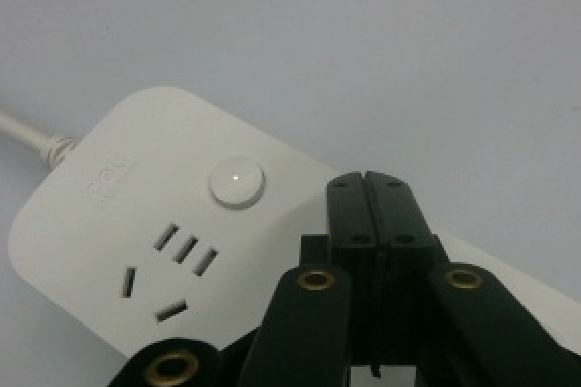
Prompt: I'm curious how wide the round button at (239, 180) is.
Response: Around 0.015 m, I'd say.

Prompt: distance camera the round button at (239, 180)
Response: I'd say 0.117 m.

